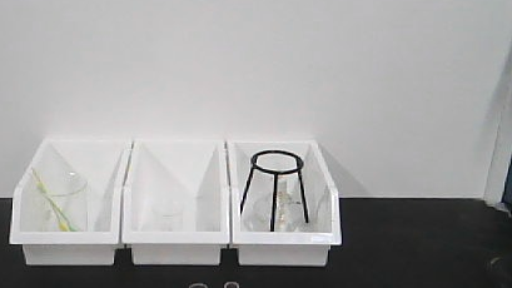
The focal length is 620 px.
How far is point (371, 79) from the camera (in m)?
1.037
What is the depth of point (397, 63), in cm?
102.8
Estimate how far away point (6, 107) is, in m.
1.061
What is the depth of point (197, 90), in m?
1.050
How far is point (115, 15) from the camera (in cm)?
99.8
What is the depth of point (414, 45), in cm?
102.1
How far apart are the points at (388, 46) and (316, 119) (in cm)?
16.7
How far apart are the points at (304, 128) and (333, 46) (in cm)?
14.6
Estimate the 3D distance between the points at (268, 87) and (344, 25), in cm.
15.7
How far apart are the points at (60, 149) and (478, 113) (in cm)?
73.0
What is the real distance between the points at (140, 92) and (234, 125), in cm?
17.2
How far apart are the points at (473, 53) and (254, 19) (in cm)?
37.1
